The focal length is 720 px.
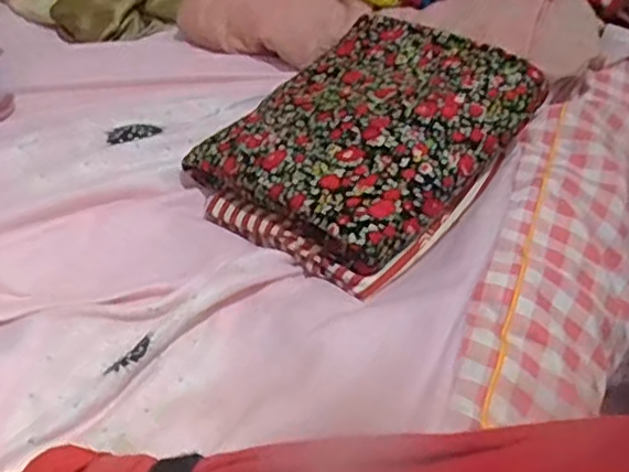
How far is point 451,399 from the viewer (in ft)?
1.428

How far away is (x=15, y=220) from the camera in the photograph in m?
0.579

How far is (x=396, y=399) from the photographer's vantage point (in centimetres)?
42.1

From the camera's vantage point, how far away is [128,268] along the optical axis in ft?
1.781

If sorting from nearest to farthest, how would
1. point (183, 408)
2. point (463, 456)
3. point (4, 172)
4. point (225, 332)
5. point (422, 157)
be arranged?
point (463, 456)
point (183, 408)
point (225, 332)
point (422, 157)
point (4, 172)

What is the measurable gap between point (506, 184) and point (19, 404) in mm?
410

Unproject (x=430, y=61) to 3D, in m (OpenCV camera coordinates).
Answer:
(0.104, -0.156, 0.646)

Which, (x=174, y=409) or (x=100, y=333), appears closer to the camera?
(x=174, y=409)

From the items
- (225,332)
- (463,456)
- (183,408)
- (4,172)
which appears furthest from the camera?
(4,172)

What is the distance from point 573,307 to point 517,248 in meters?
0.058

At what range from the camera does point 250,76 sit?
0.752 meters

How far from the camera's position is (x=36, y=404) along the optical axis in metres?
0.457

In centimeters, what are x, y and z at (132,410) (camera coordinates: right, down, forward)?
(-11.1, 10.7, 43.8)

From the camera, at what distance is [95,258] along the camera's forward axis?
55.1 centimetres

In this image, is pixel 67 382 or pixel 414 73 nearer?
pixel 67 382

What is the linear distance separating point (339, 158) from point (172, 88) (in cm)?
26.6

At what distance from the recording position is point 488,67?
0.618 m

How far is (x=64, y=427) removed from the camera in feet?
1.403

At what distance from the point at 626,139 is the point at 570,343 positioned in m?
0.283

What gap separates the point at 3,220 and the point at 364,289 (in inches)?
11.83

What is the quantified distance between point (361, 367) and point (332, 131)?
20.8 cm

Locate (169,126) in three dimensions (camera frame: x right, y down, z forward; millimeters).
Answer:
(-137, -103, 674)

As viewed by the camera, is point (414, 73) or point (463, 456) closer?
point (463, 456)
